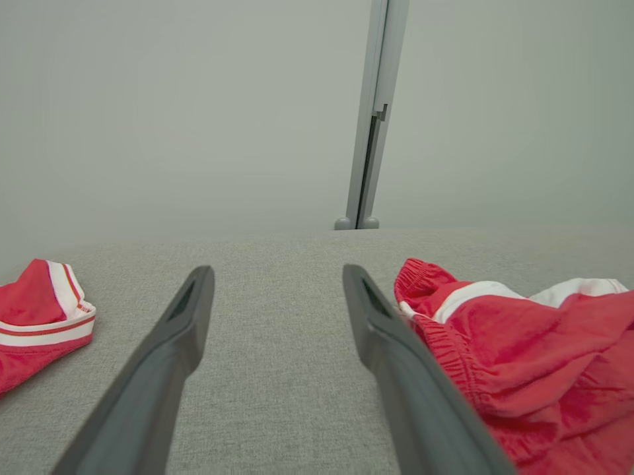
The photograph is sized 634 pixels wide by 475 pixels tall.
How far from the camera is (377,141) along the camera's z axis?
76.6 cm

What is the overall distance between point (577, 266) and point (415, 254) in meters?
0.199

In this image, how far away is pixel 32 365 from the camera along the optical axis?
0.702 ft

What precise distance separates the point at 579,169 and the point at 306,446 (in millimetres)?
1016

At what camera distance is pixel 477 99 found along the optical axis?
2.467 feet

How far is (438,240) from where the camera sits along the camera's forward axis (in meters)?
0.472

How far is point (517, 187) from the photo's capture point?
0.880m

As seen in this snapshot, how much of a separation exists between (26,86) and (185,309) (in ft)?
2.636

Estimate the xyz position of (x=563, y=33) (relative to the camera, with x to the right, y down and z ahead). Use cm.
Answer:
(51.8, -42.9, 71.4)

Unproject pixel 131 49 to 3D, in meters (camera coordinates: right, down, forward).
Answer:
(-0.353, -0.363, 0.593)

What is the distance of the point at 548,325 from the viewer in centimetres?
24.7

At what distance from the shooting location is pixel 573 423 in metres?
0.193

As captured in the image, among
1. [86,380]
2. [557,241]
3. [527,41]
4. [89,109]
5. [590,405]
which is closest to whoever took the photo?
[590,405]

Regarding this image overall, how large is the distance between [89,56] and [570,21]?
97.4cm

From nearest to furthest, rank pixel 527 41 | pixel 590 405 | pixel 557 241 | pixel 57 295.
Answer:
pixel 590 405 < pixel 57 295 < pixel 557 241 < pixel 527 41

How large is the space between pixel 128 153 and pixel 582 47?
3.317ft

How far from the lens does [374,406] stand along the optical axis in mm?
225

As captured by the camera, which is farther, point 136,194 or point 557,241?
point 136,194

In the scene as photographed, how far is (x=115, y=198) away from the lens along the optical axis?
0.721 m

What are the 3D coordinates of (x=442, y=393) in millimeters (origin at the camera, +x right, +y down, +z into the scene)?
(25, 31, 64)

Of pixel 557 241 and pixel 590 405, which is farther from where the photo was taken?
pixel 557 241

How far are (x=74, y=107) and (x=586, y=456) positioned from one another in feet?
2.870

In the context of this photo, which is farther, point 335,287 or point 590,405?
point 335,287
